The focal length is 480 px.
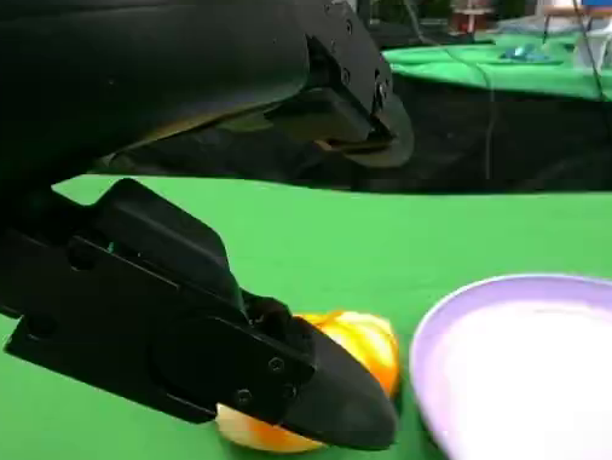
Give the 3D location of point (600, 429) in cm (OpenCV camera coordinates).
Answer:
(14.1, 9.6, 22.4)

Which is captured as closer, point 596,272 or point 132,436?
point 132,436

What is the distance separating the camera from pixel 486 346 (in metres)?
0.28

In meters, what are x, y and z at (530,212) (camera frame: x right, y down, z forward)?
(0.226, -0.018, 0.474)

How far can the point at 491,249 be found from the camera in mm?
403

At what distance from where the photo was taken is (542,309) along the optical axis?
308 mm

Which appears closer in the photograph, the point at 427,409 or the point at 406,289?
the point at 427,409

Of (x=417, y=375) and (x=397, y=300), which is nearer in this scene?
(x=417, y=375)

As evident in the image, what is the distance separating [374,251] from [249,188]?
21.8cm

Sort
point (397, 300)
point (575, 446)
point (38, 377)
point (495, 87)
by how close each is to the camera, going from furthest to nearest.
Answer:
point (495, 87) > point (397, 300) > point (38, 377) > point (575, 446)

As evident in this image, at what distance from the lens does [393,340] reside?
26.2cm

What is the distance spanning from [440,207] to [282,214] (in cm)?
16.5

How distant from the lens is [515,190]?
0.87 metres

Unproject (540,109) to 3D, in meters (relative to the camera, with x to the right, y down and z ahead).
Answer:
(0.406, -0.210, 0.807)

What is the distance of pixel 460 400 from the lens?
0.25 meters

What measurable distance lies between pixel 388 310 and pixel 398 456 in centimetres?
12.0

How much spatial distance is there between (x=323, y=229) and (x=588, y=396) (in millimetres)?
264

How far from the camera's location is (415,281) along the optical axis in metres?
0.36

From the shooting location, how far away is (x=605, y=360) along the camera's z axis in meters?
0.27

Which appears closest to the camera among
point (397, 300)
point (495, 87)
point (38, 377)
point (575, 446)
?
point (575, 446)

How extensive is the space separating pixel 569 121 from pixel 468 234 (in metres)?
0.52

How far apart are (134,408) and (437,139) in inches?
28.97

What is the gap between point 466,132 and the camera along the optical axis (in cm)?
84.6
